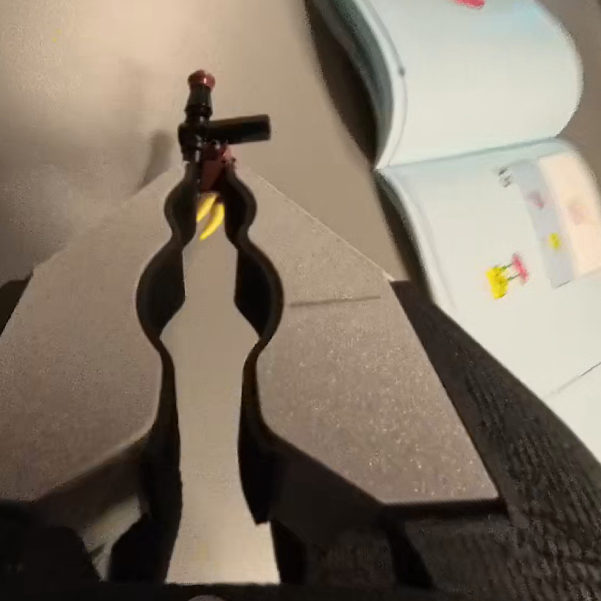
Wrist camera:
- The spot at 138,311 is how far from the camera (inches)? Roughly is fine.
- The depth is 3 in.
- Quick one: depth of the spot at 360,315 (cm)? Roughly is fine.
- Somewhere near 9 cm.
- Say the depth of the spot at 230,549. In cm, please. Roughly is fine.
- The spot at 230,549 sits about 16 cm away.
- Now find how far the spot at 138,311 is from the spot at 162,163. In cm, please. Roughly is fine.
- Somewhere around 9 cm.
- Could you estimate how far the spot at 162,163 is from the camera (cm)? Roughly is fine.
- I'd estimate 16 cm.
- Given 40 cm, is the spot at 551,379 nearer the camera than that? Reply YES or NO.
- YES
